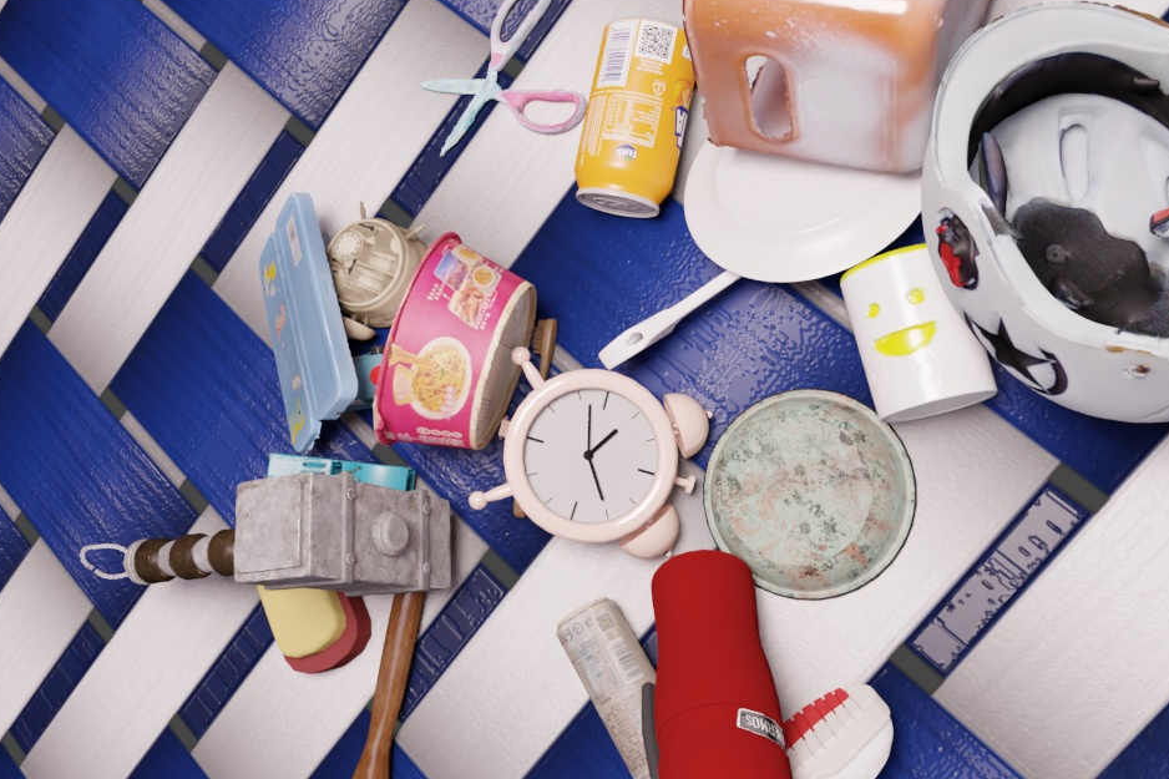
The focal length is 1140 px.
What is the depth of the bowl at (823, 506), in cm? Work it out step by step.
Edge pixels: (704, 494), (917, 494)
Real size ~ 15.6 cm
Size in the image = 917 - 704 = 213 px
Depth = focal length * real size / size in the image = 1140 * 15.6 / 213 = 83.5 cm
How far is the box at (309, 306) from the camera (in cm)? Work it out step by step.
Edge pixels: (286, 199), (333, 420)
Real size ~ 19.9 cm
Size in the image = sqrt((333 - 286)**2 + (420 - 199)**2) = 226 px
Depth = focal length * real size / size in the image = 1140 * 19.9 / 226 = 100.4 cm
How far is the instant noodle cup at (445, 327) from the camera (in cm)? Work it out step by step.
Edge pixels: (459, 235), (383, 444)
Real size ~ 17.5 cm
Size in the image = sqrt((459 - 383)**2 + (444 - 235)**2) = 222 px
Depth = focal length * real size / size in the image = 1140 * 17.5 / 222 = 89.9 cm
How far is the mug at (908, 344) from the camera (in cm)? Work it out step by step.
Edge pixels: (893, 249), (941, 414)
Real size ~ 11.9 cm
Size in the image = sqrt((941 - 893)**2 + (414 - 249)**2) = 172 px
Depth = focal length * real size / size in the image = 1140 * 11.9 / 172 = 78.9 cm
